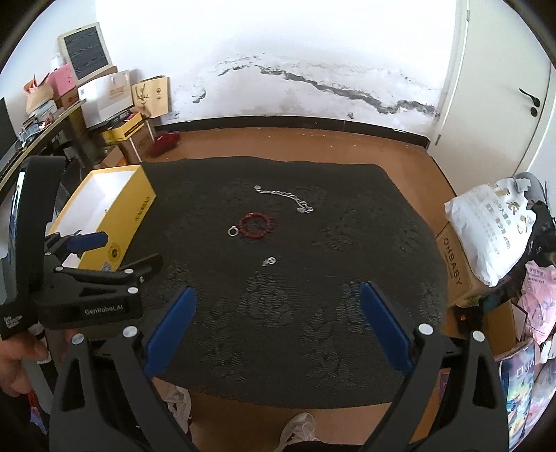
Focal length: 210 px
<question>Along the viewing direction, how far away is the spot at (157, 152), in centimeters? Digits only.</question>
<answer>141.8</answer>
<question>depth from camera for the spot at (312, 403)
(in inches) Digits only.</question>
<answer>9.1</answer>
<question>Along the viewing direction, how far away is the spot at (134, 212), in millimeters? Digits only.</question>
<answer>413</answer>
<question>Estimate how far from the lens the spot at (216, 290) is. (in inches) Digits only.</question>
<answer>13.8</answer>
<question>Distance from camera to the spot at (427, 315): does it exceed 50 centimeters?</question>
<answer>nope</answer>
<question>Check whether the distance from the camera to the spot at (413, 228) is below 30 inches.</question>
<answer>yep</answer>
